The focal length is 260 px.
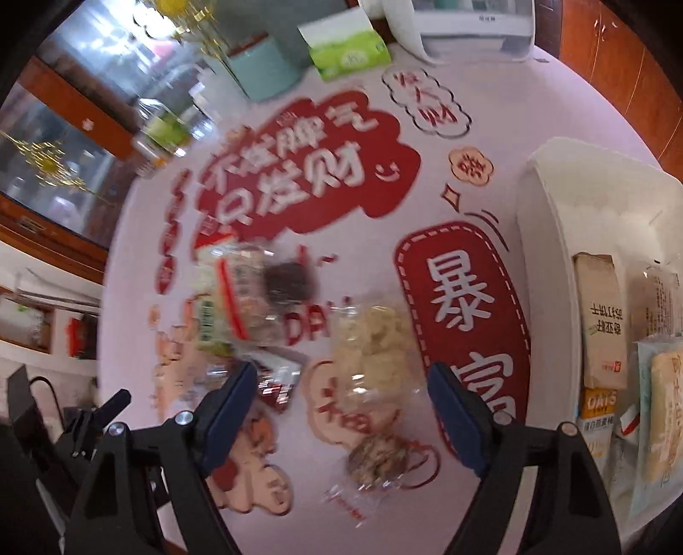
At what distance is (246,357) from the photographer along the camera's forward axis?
0.748ft

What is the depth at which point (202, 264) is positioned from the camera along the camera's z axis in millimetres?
283

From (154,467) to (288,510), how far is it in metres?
0.218

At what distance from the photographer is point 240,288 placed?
22.6 centimetres

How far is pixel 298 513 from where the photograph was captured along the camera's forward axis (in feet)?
0.615

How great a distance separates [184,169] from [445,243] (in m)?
0.499

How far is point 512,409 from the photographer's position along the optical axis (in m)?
0.162

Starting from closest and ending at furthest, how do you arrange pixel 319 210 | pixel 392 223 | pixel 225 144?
pixel 392 223
pixel 319 210
pixel 225 144

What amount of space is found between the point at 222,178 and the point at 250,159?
0.055 m

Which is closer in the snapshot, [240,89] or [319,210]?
[319,210]

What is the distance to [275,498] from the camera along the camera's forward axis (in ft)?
0.651

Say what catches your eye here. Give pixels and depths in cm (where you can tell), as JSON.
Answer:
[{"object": "round brown snack", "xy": [378, 454], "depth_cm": 16.2}, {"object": "white bin", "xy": [550, 238], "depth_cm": 12.3}, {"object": "white appliance", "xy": [469, 25]}]

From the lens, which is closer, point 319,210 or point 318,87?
point 319,210

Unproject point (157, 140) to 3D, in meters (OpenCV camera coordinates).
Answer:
(-0.404, -0.336, 0.388)

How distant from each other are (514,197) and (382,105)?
0.219 meters

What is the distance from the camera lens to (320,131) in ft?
1.011

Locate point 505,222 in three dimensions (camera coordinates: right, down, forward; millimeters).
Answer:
(151, -66, 202)

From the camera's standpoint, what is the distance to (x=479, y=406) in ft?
0.244
